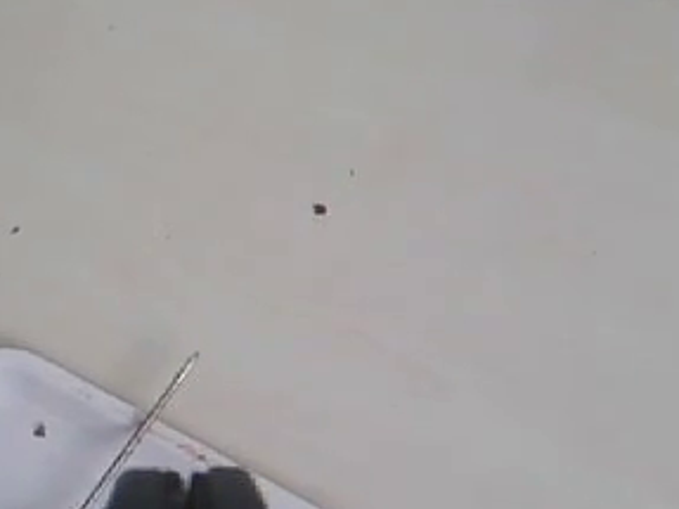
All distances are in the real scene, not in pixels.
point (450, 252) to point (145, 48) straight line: 0.15 meters
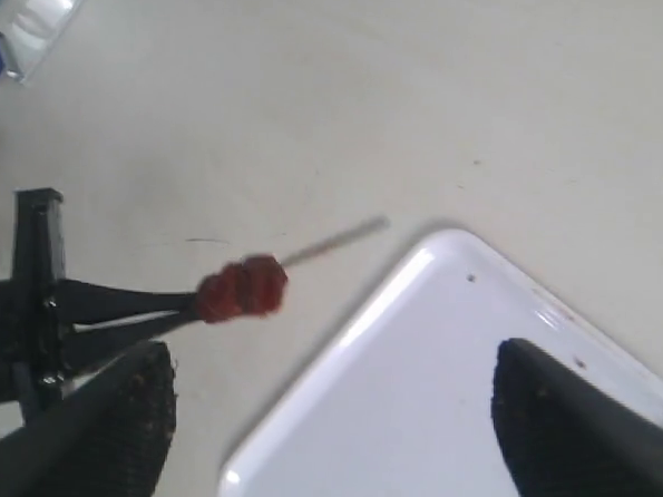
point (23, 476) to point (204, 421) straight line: 0.40 meters
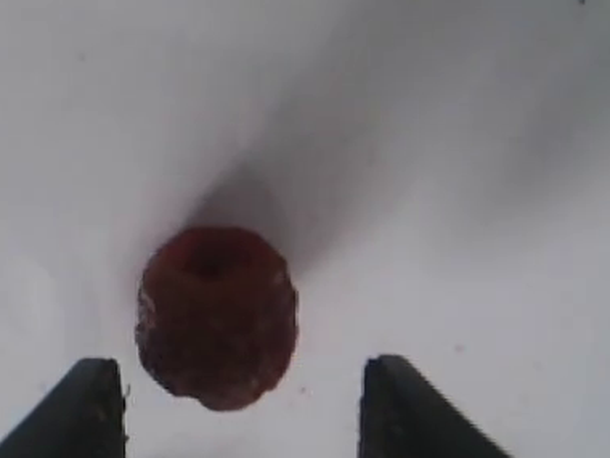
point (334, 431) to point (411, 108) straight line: 0.07 meters
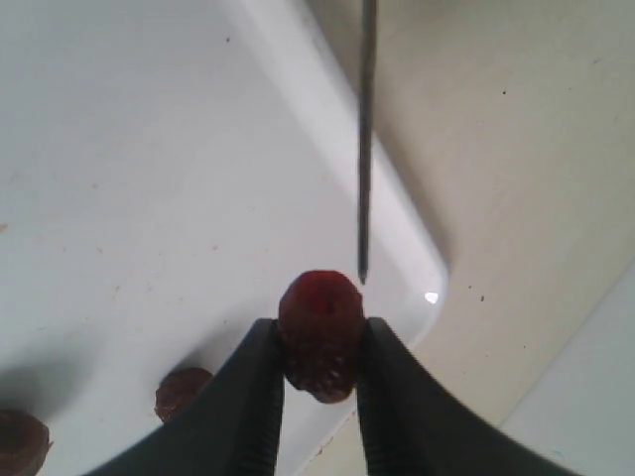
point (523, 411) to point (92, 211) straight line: 0.38 meters
